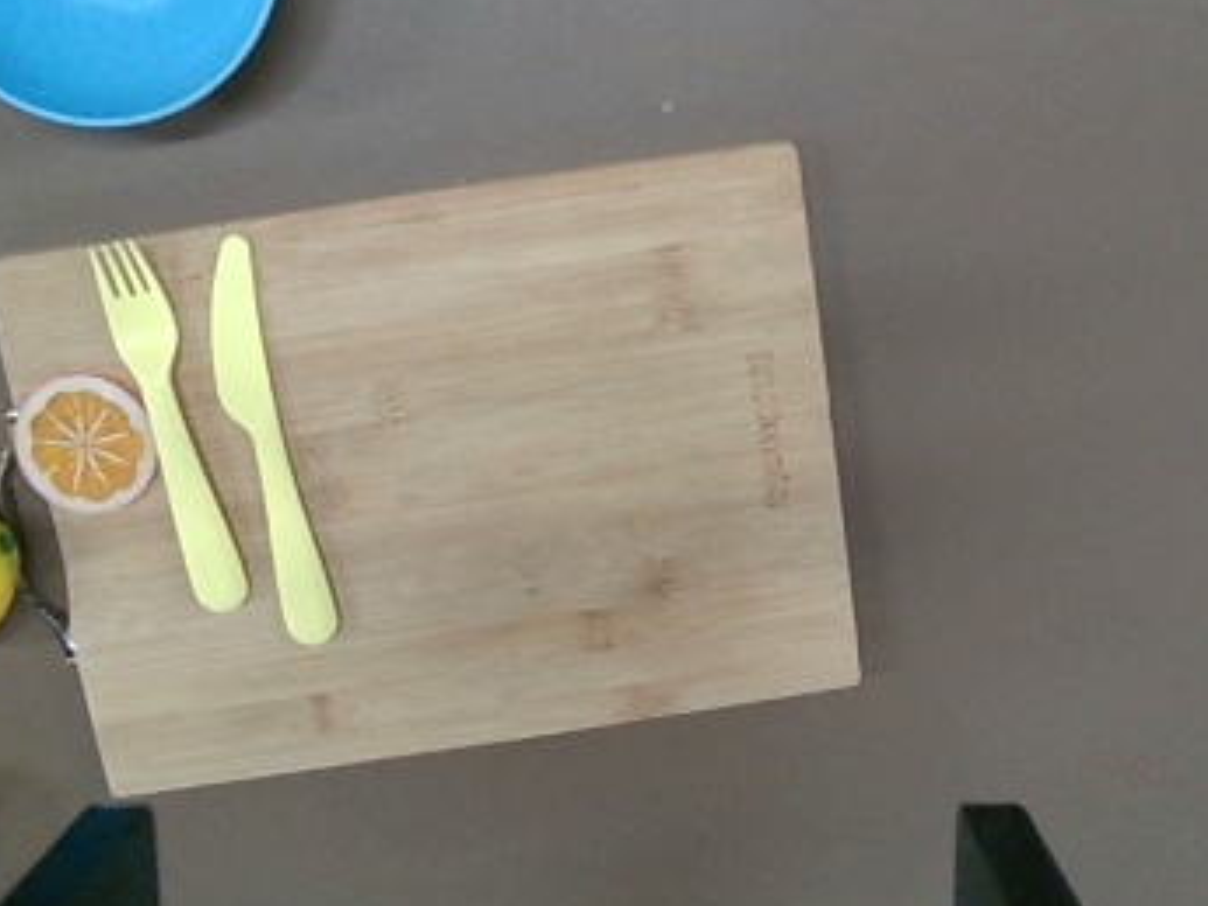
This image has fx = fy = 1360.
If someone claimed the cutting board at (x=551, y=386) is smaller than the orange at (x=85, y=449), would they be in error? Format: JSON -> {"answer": "yes"}
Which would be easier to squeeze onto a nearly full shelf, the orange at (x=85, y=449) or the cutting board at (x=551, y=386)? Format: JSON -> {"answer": "the orange"}
